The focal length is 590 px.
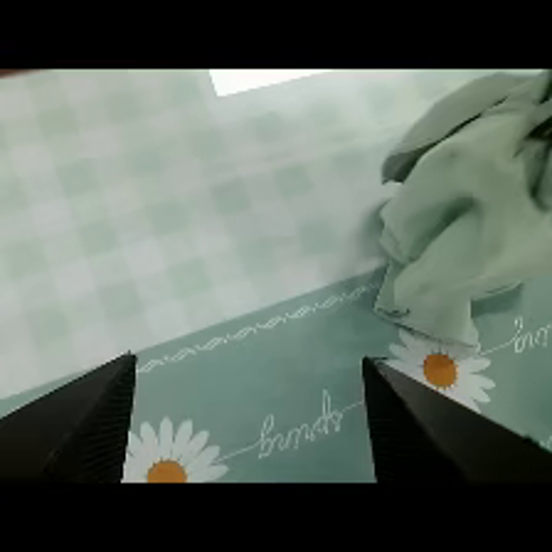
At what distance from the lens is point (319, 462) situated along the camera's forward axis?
594mm

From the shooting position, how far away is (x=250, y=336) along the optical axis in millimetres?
625

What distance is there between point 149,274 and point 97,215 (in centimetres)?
8.9

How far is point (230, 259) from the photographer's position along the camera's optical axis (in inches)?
25.61

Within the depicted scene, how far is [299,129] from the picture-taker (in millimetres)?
721

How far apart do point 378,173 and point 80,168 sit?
348 millimetres

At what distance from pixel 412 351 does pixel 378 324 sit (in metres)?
0.047

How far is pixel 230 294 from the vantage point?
2.091ft

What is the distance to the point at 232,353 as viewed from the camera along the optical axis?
2.022ft

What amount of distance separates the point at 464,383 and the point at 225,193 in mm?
338

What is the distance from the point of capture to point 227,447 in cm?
58.5

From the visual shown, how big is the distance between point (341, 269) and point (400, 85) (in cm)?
27.8

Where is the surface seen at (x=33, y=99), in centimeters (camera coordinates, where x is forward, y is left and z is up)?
(68.5, 25.9, 21.5)

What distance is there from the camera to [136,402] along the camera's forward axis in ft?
1.918

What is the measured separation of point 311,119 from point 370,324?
0.871ft

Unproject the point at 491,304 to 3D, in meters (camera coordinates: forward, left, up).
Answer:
(0.678, -0.269, -0.022)

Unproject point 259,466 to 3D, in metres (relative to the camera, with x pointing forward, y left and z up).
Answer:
(0.584, -0.003, -0.179)

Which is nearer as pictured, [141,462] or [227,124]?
[141,462]

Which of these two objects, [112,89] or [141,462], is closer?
[141,462]

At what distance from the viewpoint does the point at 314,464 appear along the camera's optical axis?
1.942 ft
